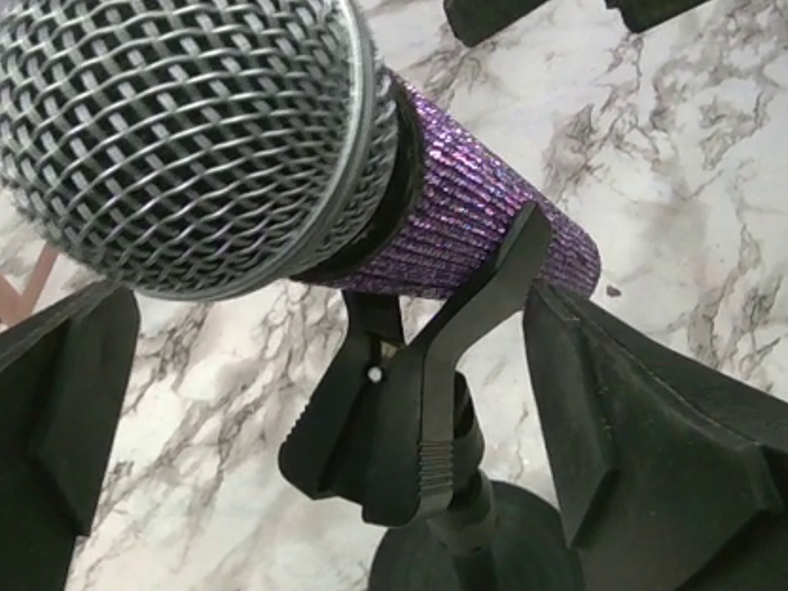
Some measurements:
The left/right displacement of the round-based mic holder located at (476,569) relative to the tool tip is 55 mm to the right.
From the end effector fingertips to the purple glitter microphone located at (201,131) it is 71 mm.
